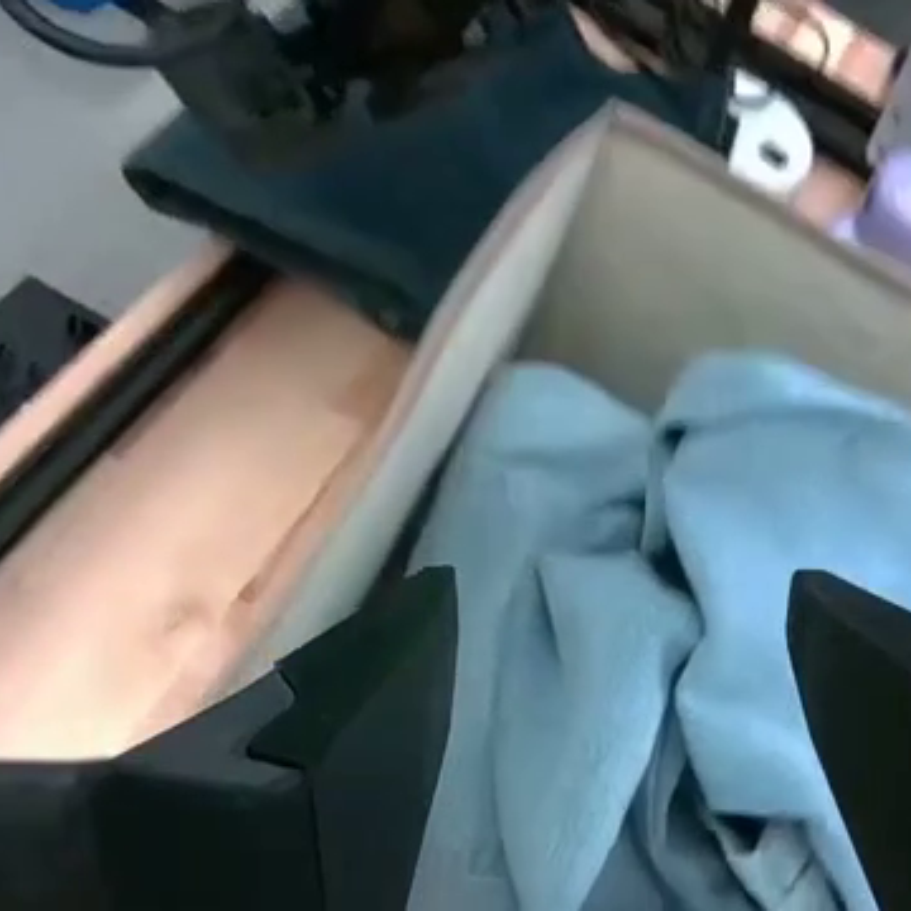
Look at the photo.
Seen from the camera, the pale blue-grey garment @ [811, 479] lies at a depth of 0.227m.
In this image, the pale blue-grey garment @ [811, 479] sits on the gripper's right.
